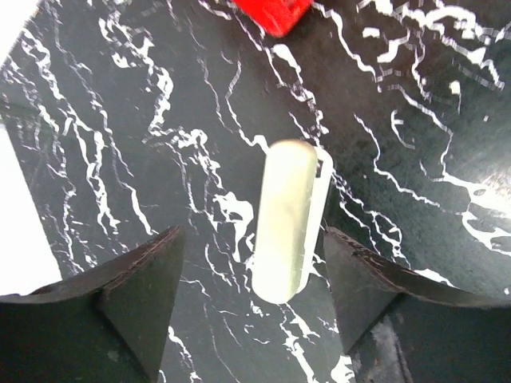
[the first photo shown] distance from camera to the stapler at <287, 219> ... 18.6 cm
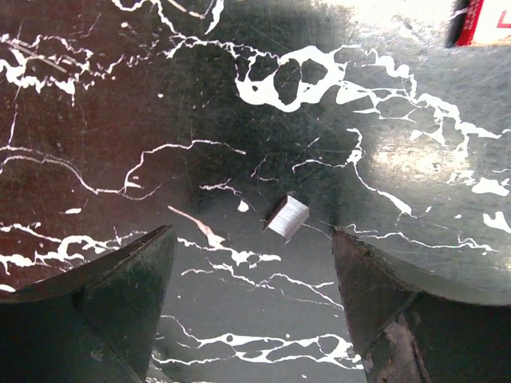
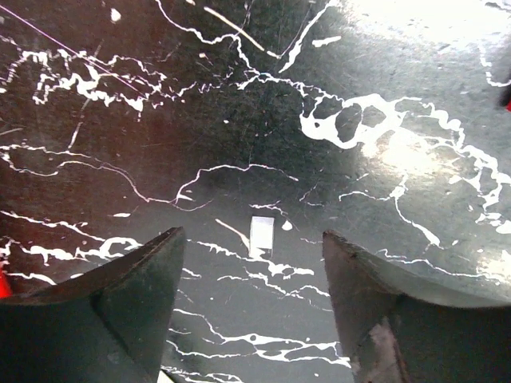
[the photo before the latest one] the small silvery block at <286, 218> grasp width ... 1.7 cm
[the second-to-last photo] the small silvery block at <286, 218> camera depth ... 15.5 cm
